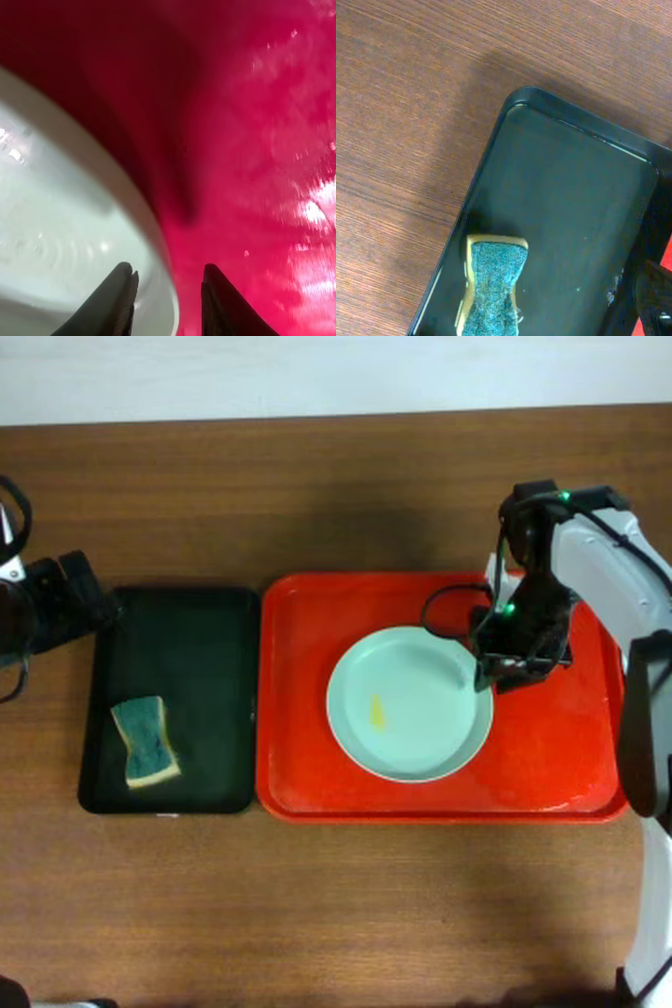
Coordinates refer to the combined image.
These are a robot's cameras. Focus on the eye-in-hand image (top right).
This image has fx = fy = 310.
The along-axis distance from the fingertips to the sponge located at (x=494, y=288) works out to 124 millimetres.
